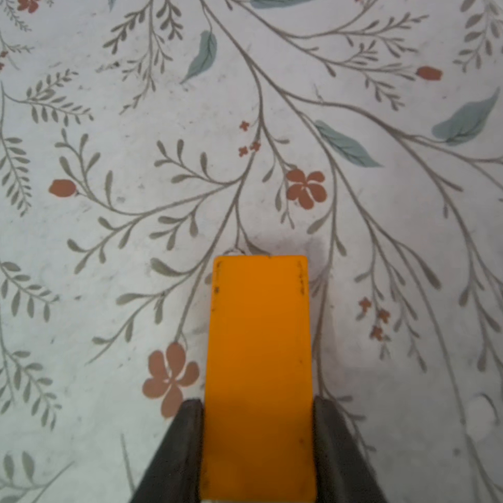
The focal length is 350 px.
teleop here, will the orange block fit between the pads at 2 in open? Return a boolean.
True
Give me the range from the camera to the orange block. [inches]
Approximately 3.6 in
